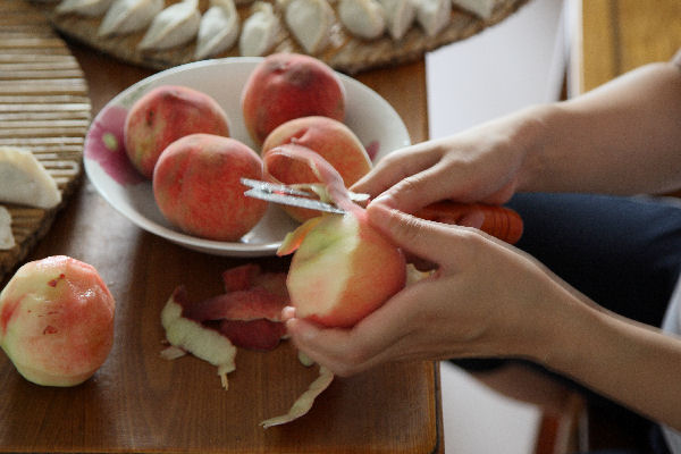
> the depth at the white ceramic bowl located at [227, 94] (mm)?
roughly 788 millimetres
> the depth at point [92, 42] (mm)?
roughly 846 millimetres
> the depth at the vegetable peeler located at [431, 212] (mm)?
roughly 643 millimetres
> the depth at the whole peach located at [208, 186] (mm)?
roughly 662 millimetres
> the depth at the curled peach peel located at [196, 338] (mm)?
roughly 633 millimetres
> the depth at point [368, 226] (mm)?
roughly 573 millimetres
